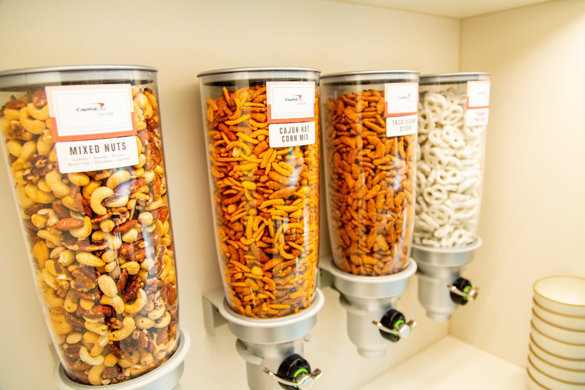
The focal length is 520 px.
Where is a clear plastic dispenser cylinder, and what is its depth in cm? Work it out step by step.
Location: (265, 185)
Edge pixels: (258, 68), (272, 317)
Size in the image = √((272 - 258)² + (317 - 68)²) = 249 px
True size ≈ 35.8 cm
Depth = focal length × true size / size in the image = 520 × 35.8 / 249 = 74.8 cm
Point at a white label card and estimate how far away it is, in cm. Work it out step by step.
Location: (90, 111)
Edge pixels: (49, 111), (133, 111)
Size in the image = 133 - 49 = 84 px
True size ≈ 9.6 cm
Depth = focal length × true size / size in the image = 520 × 9.6 / 84 = 59.4 cm
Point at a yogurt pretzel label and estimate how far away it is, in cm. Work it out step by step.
Location: (477, 103)
Edge pixels: (475, 125), (479, 81)
Size in the image = √((479 - 475)² + (125 - 81)²) = 44 px
True size ≈ 8.1 cm
Depth = focal length × true size / size in the image = 520 × 8.1 / 44 = 95.7 cm
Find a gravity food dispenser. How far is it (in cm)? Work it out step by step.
Location: (370, 197)
Edge pixels: (368, 73), (373, 356)
Size in the image = √((373 - 368)² + (356 - 73)²) = 283 px
True size ≈ 47.5 cm
Depth = focal length × true size / size in the image = 520 × 47.5 / 283 = 87.3 cm
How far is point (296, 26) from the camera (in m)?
0.901
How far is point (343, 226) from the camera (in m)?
0.898
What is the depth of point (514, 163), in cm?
115.3
